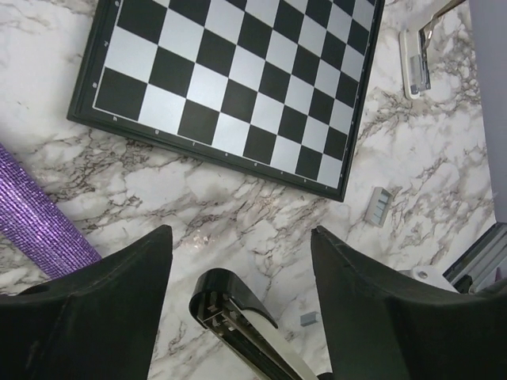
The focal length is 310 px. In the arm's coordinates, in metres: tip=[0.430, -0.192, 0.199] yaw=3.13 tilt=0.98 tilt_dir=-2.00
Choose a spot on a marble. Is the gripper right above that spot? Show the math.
Marble: pixel (119, 186)
Spot straight below the gripper: (154, 211)
Offset right in the picture ≈ -0.032 m
Offset up in the picture ≈ 0.024 m
Picture right, in the arm's axes = (cos(yaw), sin(yaw)) = (cos(3.13), sin(3.13)) = (-1.000, 0.012)
Picture up, in the arm's axes = (-sin(yaw), cos(yaw)) = (-0.012, -1.000)
Move = offset right · picture right + offset up · picture up = -0.032 · (-1.000, 0.012) + 0.024 · (-0.012, -1.000) = (0.032, -0.024) m
Goal = tip + move = (0.430, -0.192) + (0.032, -0.024) = (0.462, -0.216) m
Distance to move = √(0.032² + (-0.024)²) = 0.040 m
Lined up (within 0.02 m)? 0.040 ≥ 0.02, so no
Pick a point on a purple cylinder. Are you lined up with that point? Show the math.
Purple cylinder: pixel (32, 222)
Spot straight below the gripper: (154, 211)
Offset right in the picture ≈ -0.095 m
Offset up in the picture ≈ -0.002 m
Picture right, in the arm's axes = (cos(yaw), sin(yaw)) = (cos(3.13), sin(3.13)) = (-1.000, 0.012)
Picture up, in the arm's axes = (-sin(yaw), cos(yaw)) = (-0.012, -1.000)
Move = offset right · picture right + offset up · picture up = -0.095 · (-1.000, 0.012) + (-0.002) · (-0.012, -1.000) = (0.095, 0.001) m
Goal = tip + move = (0.430, -0.192) + (0.095, 0.001) = (0.525, -0.191) m
Distance to move = √(0.095² + 0.001²) = 0.095 m
Lined up (within 0.02 m)? 0.095 ≥ 0.02, so no
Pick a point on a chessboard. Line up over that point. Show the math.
Chessboard: pixel (250, 86)
Spot straight below the gripper: (154, 211)
Offset right in the picture ≈ 0.092 m
Offset up in the picture ≈ 0.128 m
Picture right, in the arm's axes = (cos(yaw), sin(yaw)) = (cos(3.13), sin(3.13)) = (-1.000, 0.012)
Picture up, in the arm's axes = (-sin(yaw), cos(yaw)) = (-0.012, -1.000)
Move = offset right · picture right + offset up · picture up = 0.092 · (-1.000, 0.012) + 0.128 · (-0.012, -1.000) = (-0.094, -0.127) m
Goal = tip + move = (0.430, -0.192) + (-0.094, -0.127) = (0.336, -0.319) m
Distance to move = √((-0.094)² + (-0.127)²) = 0.158 m
Lined up before the move (within 0.02 m)? 0.158 ≥ 0.02, so no
